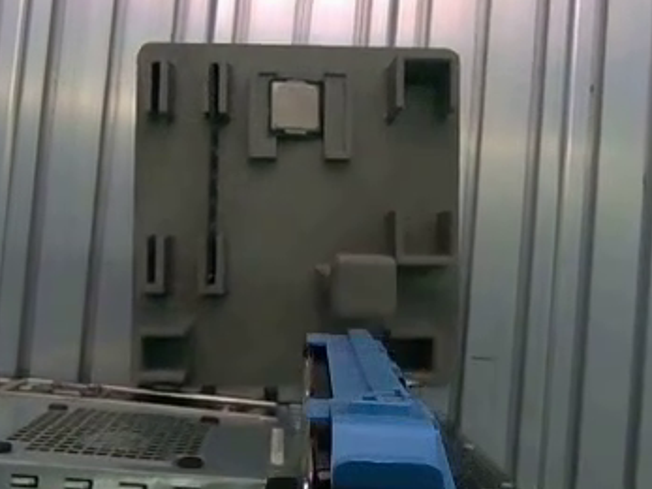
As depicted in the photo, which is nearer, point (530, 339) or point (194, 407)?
point (194, 407)

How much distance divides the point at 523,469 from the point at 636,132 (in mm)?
233

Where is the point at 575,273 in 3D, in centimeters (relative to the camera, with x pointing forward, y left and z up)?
(48.9, -16.3, -1.9)

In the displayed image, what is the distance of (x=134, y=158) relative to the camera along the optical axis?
1.558 feet

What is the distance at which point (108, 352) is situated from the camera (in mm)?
473

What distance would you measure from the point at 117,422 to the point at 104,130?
0.642 feet

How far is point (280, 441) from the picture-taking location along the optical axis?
1.232 feet

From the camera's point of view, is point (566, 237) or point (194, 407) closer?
point (194, 407)

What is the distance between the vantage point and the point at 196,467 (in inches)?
12.39

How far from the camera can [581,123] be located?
49.1 cm

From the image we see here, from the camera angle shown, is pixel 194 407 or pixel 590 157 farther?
pixel 590 157

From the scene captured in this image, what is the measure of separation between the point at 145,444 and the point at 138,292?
138 millimetres

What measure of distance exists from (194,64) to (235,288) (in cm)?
14.5

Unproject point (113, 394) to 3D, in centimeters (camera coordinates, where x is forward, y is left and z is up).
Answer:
(44.8, 12.8, -9.0)

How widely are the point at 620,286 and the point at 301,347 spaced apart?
0.697 feet

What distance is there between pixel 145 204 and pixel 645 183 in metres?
0.328

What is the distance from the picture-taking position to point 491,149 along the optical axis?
48.8 centimetres

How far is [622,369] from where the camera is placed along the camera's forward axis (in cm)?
48.8

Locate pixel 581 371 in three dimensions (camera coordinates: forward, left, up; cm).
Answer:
(48.7, -16.6, -8.2)

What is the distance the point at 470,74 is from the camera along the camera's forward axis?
1.598ft

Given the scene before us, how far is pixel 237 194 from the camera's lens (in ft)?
1.546
